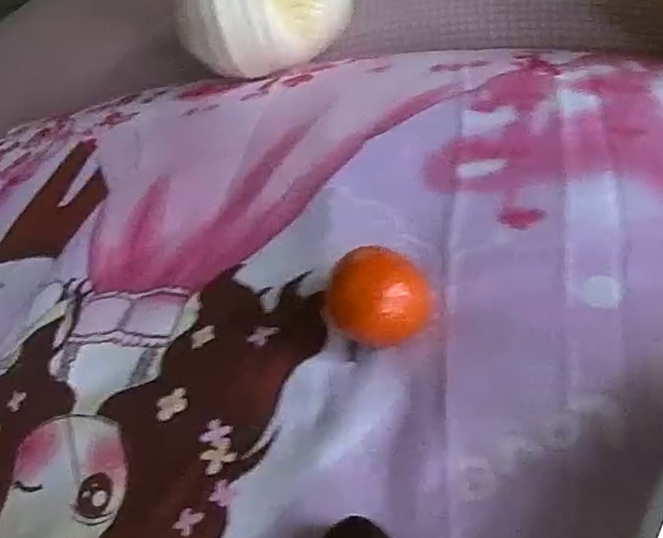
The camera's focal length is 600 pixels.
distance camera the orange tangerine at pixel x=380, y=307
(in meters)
about 0.196 m
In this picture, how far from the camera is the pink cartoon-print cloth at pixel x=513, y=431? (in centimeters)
about 17.4 cm
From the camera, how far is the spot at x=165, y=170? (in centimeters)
about 33.6 cm
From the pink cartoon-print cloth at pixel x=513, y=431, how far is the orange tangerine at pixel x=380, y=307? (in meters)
about 0.059 m
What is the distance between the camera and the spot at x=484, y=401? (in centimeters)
about 18.3 cm
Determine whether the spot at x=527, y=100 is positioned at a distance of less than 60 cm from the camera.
yes
